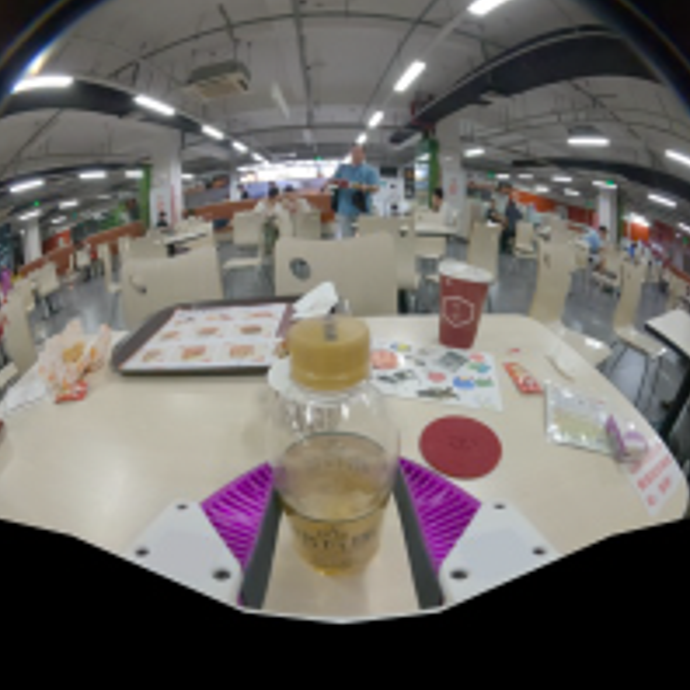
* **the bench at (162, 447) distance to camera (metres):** 0.28
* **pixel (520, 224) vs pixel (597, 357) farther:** pixel (520, 224)
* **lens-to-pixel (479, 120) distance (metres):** 4.57
